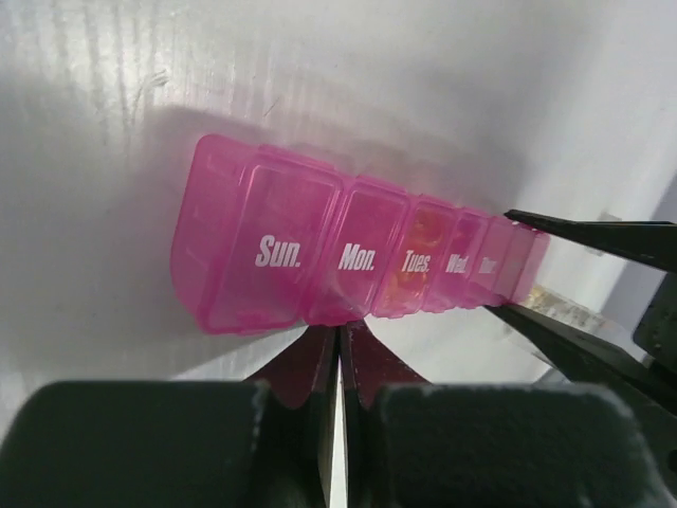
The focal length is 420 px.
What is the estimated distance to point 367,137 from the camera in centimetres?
11.2

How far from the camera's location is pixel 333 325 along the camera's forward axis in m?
0.12

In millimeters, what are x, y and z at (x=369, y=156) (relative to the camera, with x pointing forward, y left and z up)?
(116, -9, 30)

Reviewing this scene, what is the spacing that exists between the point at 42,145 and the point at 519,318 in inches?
8.06

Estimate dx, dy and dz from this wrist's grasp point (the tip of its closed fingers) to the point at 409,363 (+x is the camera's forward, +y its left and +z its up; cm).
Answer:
(5.3, -3.7, -3.1)

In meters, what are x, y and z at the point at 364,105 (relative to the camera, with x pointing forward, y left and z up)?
(0.106, -0.007, 0.040)

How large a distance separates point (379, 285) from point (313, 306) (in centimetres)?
2.6

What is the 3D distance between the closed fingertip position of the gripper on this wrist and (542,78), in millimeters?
118

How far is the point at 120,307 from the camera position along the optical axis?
8.9 cm

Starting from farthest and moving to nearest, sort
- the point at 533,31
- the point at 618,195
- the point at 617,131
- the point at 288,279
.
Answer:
the point at 618,195
the point at 617,131
the point at 533,31
the point at 288,279

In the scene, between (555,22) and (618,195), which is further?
(618,195)

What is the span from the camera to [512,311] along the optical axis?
0.692ft

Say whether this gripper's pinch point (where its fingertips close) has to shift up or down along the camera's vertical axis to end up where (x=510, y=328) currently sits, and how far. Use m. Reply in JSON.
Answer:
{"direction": "down", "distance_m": 0.027}

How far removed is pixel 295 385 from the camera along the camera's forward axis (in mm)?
77

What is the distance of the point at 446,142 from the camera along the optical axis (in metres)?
0.14

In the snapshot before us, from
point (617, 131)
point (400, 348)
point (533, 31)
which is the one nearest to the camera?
point (533, 31)

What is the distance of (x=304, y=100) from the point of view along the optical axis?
0.09m

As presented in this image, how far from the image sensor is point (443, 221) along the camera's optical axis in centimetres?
14.1

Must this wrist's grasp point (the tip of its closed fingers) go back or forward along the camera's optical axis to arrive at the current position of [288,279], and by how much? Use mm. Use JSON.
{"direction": "back", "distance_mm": 50}

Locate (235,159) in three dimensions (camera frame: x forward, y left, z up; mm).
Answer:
(83, 20, 21)

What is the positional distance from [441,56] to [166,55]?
75 mm

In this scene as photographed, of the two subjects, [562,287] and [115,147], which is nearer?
[115,147]

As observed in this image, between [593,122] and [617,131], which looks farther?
[617,131]

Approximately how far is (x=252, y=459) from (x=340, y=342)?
0.07 meters

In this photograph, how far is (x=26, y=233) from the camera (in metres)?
0.07

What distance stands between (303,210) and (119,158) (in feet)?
0.12

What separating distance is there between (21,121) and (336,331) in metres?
0.08
